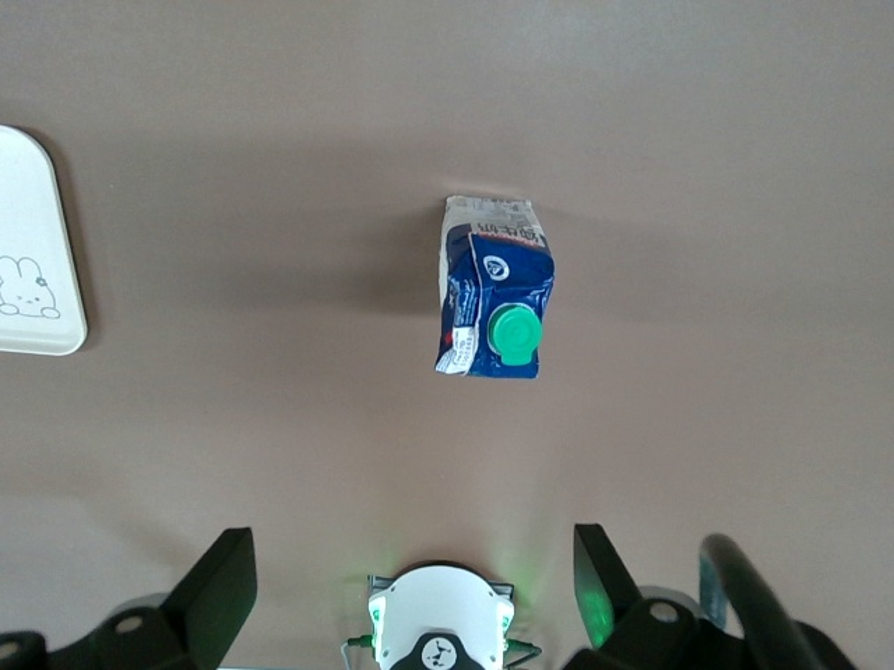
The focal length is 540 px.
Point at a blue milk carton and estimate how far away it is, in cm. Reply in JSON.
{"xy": [497, 271], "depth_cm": 32.9}
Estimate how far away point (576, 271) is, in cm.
51.5
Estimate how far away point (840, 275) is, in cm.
51.1
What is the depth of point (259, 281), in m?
0.524
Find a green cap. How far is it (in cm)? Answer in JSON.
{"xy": [513, 328], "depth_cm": 32.4}
